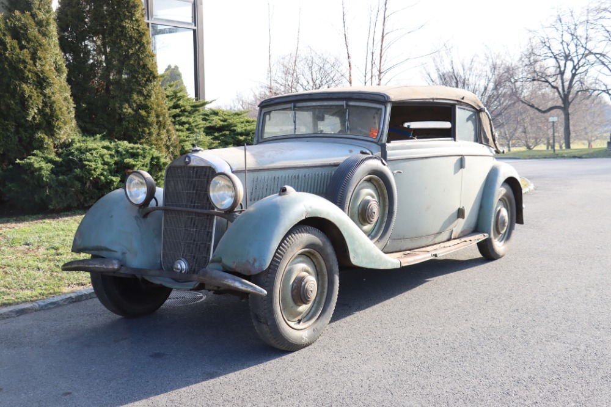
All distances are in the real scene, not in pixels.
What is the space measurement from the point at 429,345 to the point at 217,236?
1.63m

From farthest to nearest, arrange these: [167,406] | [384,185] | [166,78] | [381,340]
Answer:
[166,78] > [384,185] > [381,340] > [167,406]

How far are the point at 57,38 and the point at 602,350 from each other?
8.46m

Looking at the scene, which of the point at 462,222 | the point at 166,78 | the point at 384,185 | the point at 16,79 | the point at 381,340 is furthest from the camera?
the point at 166,78

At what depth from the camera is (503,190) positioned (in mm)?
6188

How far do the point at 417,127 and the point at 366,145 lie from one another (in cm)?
60

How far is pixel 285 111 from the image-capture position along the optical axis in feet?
17.6

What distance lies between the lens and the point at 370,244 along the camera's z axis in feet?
13.6

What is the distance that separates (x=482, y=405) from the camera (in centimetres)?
283

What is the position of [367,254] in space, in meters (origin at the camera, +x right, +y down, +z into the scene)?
(0.47, 0.38, 4.12)

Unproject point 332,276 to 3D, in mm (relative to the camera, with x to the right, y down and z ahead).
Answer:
(189, 518, 3898)

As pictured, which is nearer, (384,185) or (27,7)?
(384,185)

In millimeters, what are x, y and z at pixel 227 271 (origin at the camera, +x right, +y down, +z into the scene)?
(-521, 455, 3670)

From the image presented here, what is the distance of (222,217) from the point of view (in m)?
3.84

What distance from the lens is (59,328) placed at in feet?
13.8

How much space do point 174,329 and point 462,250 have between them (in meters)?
4.06

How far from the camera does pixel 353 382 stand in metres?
3.14

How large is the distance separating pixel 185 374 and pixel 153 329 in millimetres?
971

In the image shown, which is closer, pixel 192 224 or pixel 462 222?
pixel 192 224

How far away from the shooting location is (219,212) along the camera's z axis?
376cm

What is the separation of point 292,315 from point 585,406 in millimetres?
1779

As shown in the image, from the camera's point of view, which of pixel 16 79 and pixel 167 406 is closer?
pixel 167 406

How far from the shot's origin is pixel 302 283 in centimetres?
366
